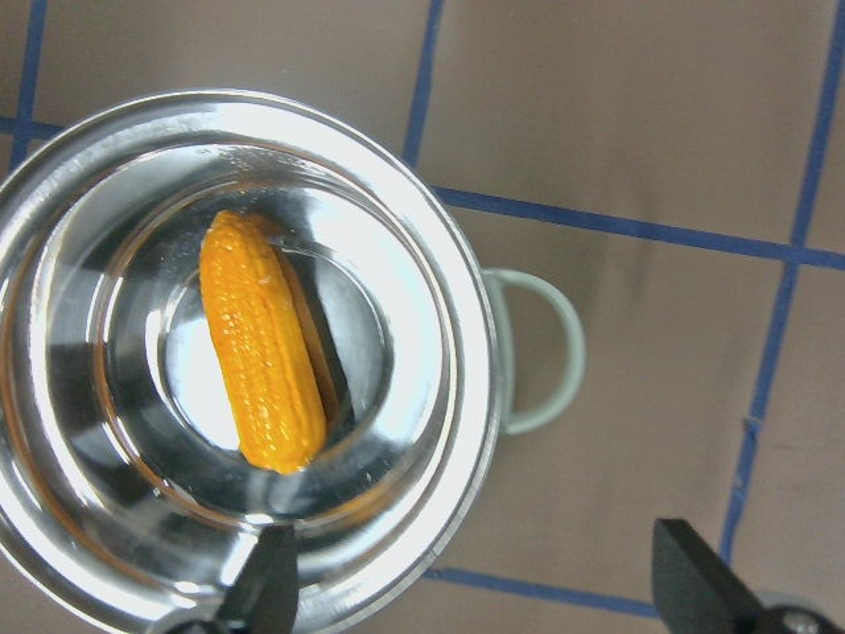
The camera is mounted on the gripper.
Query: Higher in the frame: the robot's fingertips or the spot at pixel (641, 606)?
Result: The robot's fingertips.
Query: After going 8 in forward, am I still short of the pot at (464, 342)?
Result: No.
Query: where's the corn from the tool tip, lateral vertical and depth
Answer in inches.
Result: 3.7 in left, then 1.2 in up, then 5.7 in forward.
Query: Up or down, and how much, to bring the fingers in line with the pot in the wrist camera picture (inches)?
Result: 1.5 in up.
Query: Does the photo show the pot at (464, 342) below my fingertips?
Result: No.
